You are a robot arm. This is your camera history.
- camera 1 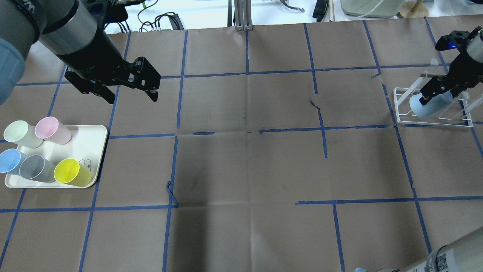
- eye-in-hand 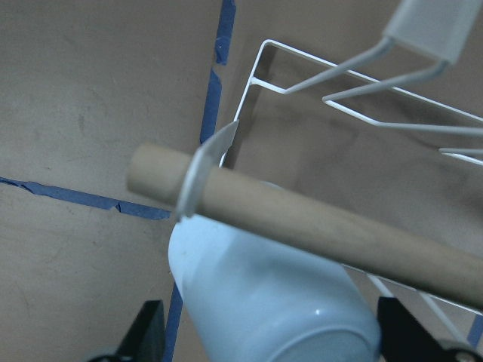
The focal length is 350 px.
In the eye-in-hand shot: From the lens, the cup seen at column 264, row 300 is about 11.6 cm away.
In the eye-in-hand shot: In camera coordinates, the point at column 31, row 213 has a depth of 27.7 cm.
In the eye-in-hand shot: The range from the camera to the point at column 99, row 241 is 27.9 cm.
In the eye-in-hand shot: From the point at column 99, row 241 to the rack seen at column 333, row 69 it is 22.1 cm.
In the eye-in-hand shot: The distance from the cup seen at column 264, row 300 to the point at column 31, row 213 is 24.0 cm.
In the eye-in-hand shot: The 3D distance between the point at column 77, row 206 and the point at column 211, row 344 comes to 19.3 cm.
